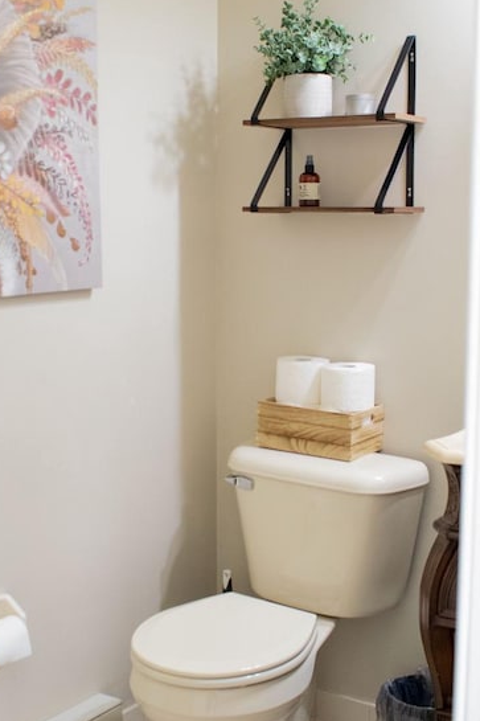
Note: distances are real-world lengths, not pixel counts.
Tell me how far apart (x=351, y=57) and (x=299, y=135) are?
0.79 feet

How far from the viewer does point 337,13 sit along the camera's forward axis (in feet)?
8.91

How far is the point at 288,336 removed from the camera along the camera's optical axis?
2.91 metres

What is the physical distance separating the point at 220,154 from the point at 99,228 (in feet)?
1.74

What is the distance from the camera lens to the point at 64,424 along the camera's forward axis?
259cm

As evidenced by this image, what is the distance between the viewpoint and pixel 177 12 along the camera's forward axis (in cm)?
279

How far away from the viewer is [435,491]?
8.93 ft

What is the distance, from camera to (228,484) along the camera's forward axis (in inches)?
121

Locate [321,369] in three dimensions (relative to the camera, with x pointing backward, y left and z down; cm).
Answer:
(-274, -21, 2)

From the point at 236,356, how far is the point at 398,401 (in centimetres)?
52

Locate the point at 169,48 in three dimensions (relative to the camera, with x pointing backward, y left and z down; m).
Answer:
(-2.78, 0.18, -0.82)

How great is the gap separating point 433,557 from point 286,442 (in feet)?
2.09

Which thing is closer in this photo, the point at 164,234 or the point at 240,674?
the point at 240,674

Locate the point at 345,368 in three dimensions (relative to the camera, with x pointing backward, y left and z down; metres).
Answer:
(-2.70, -0.27, 0.02)

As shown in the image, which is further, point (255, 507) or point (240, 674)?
point (255, 507)

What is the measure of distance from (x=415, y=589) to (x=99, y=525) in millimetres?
834

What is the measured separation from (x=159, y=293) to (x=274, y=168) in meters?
0.45

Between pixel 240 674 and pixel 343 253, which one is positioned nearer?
pixel 240 674

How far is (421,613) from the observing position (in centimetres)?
219

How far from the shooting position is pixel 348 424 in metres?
2.65

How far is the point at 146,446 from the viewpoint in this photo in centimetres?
284
